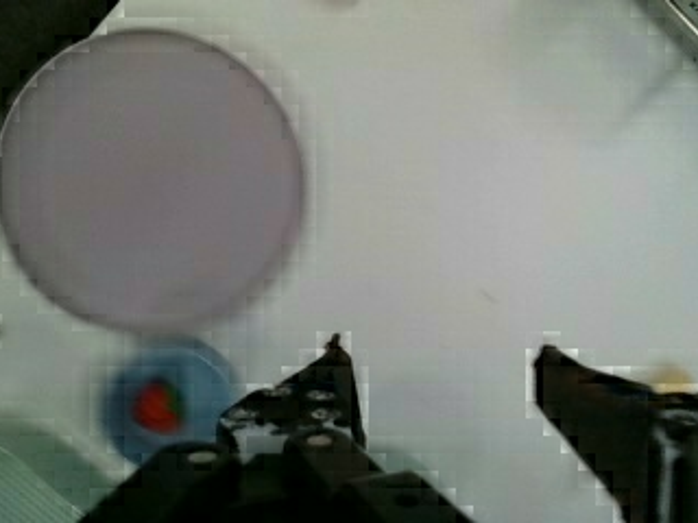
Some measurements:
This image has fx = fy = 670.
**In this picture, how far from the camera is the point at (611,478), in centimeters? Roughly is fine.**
15 centimeters.

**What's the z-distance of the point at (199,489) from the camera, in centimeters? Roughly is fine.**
9 centimeters.

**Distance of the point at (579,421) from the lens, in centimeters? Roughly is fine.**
16 centimeters.

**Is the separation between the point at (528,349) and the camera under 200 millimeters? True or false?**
False.

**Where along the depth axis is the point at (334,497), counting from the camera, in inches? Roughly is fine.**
3 inches.

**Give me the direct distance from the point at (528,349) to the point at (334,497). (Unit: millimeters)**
454 millimeters.

